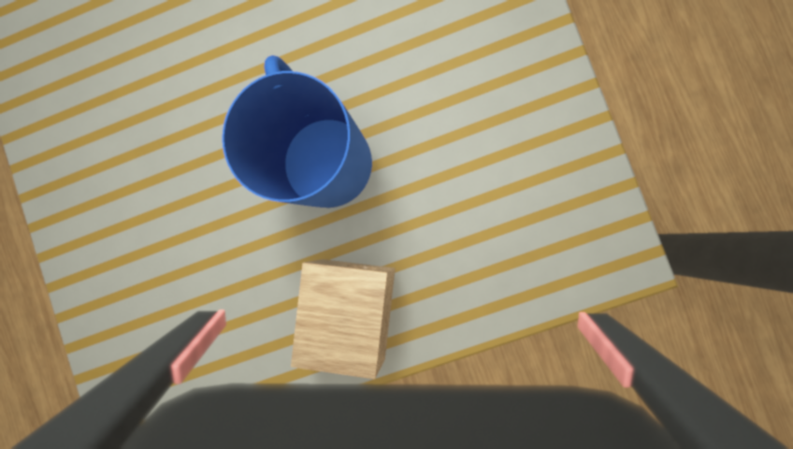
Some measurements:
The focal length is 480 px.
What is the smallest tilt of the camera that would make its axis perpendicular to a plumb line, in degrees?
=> 84
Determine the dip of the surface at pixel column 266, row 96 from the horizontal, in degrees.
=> 89
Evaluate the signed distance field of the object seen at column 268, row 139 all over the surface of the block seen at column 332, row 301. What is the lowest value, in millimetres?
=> 42
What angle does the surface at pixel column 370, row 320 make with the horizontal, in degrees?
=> 0
